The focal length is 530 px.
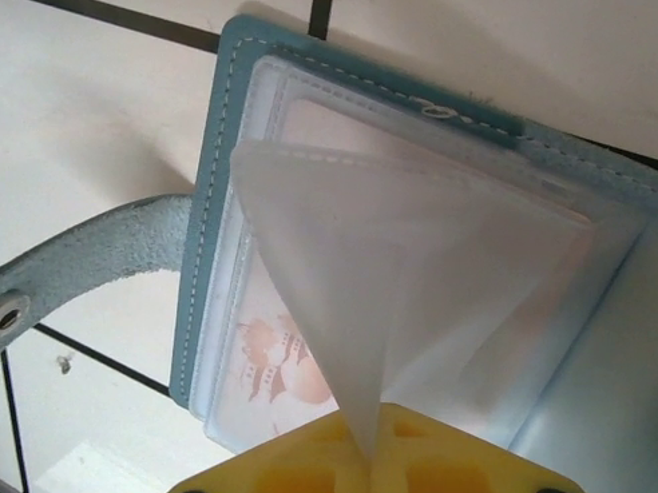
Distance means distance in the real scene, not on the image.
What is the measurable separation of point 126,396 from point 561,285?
0.443ft

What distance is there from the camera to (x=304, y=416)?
126mm

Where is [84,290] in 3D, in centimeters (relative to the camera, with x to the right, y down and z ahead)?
(-5.8, 1.0, 12.9)

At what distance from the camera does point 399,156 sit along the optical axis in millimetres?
95

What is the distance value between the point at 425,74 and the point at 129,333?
4.40 inches

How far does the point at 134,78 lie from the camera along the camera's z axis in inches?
4.62

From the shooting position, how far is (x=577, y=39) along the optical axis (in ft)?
0.257

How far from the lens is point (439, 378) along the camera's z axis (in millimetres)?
104

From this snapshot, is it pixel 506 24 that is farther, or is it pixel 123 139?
pixel 123 139

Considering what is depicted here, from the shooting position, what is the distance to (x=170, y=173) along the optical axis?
0.124m

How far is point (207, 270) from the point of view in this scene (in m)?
0.126

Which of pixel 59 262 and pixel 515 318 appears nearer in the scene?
pixel 515 318

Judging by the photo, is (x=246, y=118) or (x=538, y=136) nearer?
(x=538, y=136)

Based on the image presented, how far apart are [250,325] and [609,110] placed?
0.086 m

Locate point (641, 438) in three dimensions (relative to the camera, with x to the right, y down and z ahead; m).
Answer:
(0.055, 0.034, 0.089)

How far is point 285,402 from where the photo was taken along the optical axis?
12.7cm

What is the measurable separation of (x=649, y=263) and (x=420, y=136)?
43 mm

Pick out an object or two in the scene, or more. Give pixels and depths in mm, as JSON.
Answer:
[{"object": "pink-printed card", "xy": [280, 364], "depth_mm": 124}, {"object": "translucent sleeve", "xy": [397, 262], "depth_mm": 98}]
